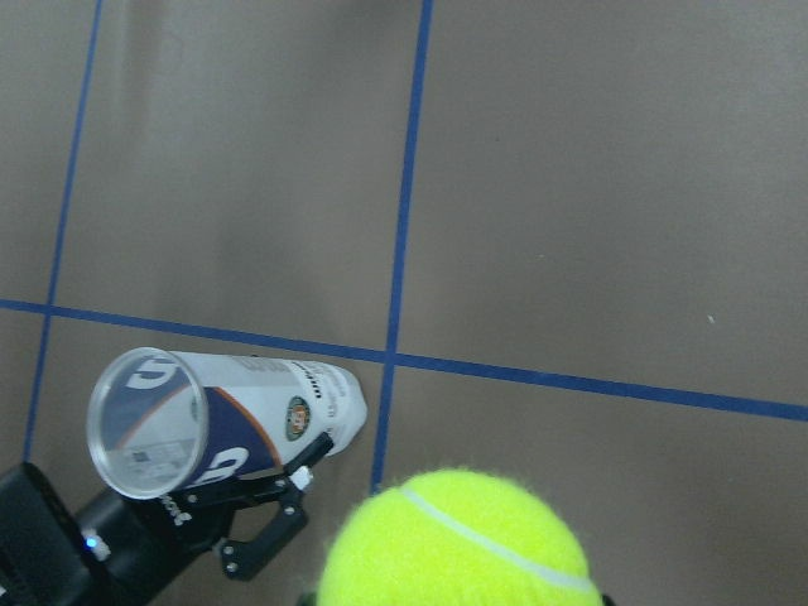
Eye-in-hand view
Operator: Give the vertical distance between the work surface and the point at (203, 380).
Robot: 20.4cm
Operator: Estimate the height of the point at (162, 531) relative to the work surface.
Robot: 16.3cm
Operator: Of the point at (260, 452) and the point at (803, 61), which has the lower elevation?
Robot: the point at (803, 61)
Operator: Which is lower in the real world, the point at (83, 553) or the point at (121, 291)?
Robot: the point at (121, 291)
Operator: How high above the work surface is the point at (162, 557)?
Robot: 16.2cm
